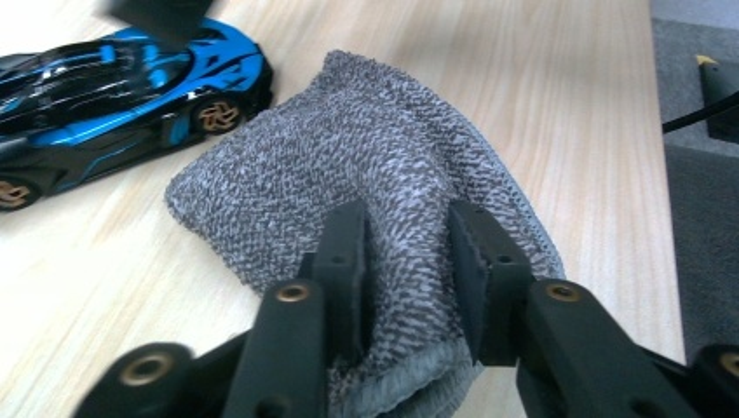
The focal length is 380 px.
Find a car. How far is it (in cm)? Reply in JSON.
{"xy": [112, 86], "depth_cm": 15.8}
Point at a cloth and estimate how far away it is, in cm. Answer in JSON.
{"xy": [375, 148], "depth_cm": 10.7}
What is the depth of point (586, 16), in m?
0.22
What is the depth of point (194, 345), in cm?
13.5
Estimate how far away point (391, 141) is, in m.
0.11
